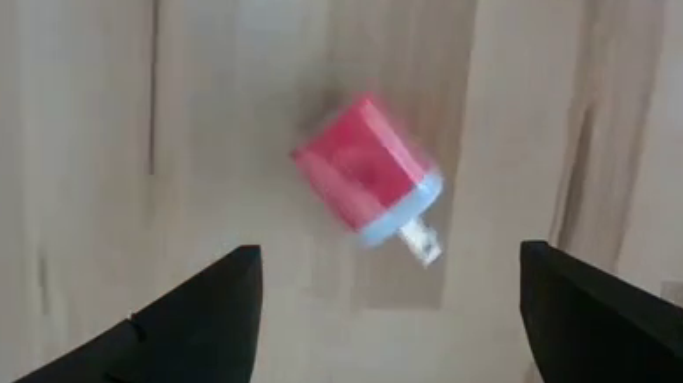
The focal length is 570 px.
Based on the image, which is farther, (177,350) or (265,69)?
(265,69)

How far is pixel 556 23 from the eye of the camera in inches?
6.69

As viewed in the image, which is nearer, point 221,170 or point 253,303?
point 253,303

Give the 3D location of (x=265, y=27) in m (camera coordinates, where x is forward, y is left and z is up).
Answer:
(0.168, 0.022, 0.049)

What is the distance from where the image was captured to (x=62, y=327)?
0.614ft

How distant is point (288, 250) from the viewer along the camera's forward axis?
0.602ft

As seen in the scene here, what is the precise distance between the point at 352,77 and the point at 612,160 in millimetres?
87

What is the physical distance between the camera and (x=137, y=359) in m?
0.065

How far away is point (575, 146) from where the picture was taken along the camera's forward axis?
0.587 ft

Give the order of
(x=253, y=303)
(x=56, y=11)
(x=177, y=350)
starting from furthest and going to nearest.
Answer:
(x=56, y=11) → (x=253, y=303) → (x=177, y=350)

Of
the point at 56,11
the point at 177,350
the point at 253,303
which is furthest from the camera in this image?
the point at 56,11

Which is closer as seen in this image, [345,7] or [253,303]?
[253,303]

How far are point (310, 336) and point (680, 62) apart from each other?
146 mm

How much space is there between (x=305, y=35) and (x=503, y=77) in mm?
62

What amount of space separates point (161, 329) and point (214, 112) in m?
0.110

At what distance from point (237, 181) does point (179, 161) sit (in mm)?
19

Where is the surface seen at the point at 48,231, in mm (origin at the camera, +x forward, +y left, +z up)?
(180, 92, -13)

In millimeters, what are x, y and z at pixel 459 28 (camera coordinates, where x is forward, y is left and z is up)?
(169, -36, 49)

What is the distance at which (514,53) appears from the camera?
6.75 inches

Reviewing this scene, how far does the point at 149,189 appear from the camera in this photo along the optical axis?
0.583 feet

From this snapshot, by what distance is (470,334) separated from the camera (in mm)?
193

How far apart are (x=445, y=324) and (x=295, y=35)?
0.105 meters

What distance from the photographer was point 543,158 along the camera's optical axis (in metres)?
0.179
